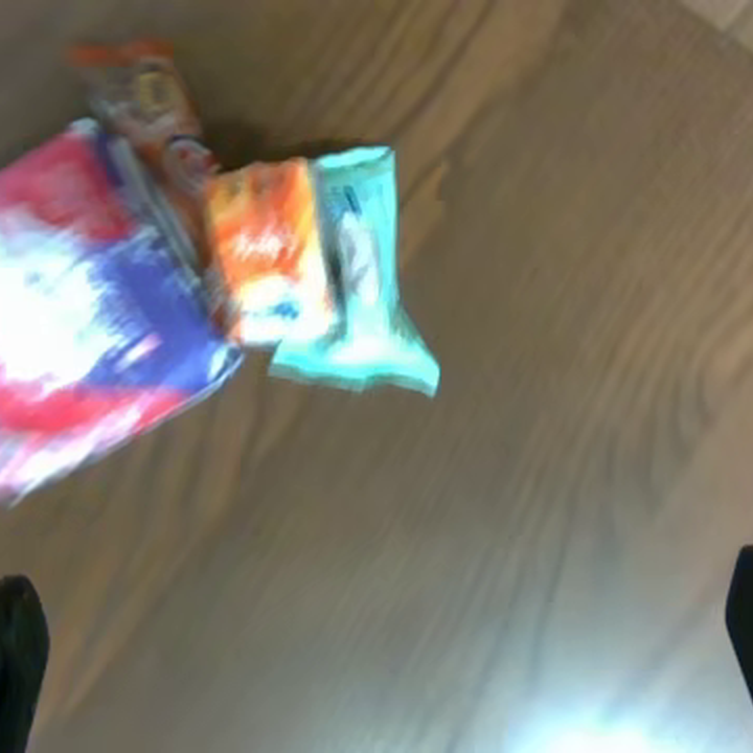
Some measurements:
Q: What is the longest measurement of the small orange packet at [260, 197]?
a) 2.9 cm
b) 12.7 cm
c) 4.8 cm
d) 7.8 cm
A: d)
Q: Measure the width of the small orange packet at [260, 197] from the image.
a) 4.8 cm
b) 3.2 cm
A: a)
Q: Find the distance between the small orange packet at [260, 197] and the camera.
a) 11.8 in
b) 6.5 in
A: a)
